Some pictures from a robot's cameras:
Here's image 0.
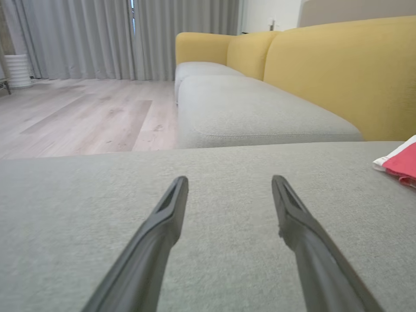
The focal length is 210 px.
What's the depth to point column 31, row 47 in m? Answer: Approximately 3.08 meters
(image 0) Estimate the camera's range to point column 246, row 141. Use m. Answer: Approximately 0.55 meters
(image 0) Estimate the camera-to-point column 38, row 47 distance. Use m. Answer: Approximately 3.09 meters
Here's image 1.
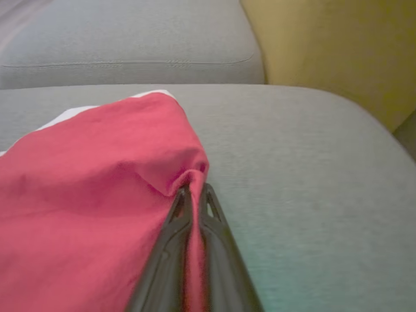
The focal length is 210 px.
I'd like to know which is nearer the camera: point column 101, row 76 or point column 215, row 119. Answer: Point column 215, row 119
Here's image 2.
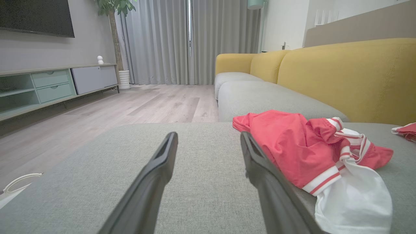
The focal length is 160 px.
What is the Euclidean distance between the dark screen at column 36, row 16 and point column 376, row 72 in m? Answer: Approximately 2.90 meters
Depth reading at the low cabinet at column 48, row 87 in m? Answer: Approximately 1.55 meters
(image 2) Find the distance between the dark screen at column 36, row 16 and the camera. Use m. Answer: Approximately 1.58 meters
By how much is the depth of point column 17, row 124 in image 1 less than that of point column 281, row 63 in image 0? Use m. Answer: 1.06 meters
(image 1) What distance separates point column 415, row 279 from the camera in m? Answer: Approximately 0.15 meters
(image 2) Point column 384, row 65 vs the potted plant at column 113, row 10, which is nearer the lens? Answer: Point column 384, row 65
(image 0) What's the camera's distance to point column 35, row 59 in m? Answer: Approximately 3.14 meters
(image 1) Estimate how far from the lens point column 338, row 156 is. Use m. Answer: Approximately 0.23 meters
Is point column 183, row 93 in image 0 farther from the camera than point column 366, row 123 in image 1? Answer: Yep
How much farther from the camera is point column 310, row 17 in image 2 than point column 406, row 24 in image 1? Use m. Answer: 1.29 meters
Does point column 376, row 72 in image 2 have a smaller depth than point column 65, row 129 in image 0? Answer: Yep
